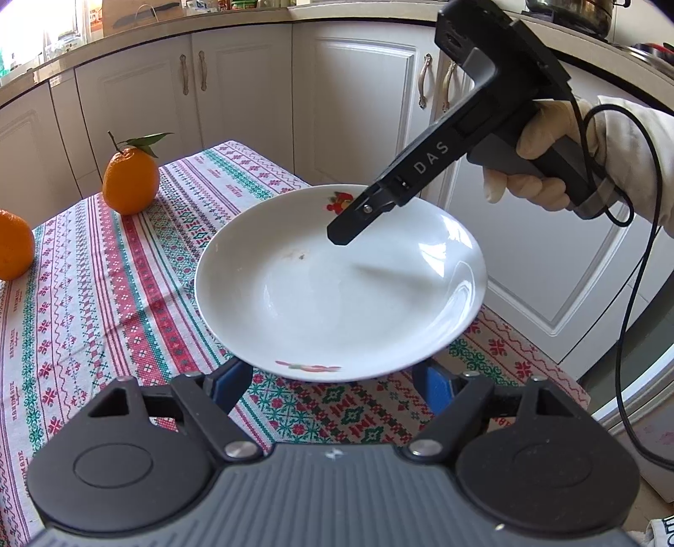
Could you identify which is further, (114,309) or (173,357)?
(114,309)

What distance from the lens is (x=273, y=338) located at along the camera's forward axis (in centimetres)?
16.3

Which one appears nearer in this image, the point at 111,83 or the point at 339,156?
the point at 111,83

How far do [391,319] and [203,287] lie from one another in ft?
0.35

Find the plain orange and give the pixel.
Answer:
[15,244]

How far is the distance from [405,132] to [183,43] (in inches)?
29.20

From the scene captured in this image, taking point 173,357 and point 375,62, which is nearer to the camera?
point 173,357

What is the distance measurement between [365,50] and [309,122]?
0.42 meters

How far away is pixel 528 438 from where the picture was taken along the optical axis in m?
0.06

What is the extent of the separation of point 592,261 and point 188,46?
1245 millimetres

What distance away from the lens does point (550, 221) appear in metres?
0.56

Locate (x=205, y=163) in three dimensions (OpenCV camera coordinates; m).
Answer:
(-0.196, -0.184, 0.430)

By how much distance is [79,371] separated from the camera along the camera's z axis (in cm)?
18.0

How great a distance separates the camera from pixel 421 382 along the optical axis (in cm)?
12.0

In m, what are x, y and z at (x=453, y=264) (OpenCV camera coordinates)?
(0.070, -0.011, 0.176)

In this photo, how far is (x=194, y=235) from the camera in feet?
0.99

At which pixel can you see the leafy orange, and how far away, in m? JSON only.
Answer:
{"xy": [131, 181], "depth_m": 0.298}

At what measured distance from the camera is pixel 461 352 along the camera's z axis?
213mm

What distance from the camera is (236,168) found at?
41.0cm
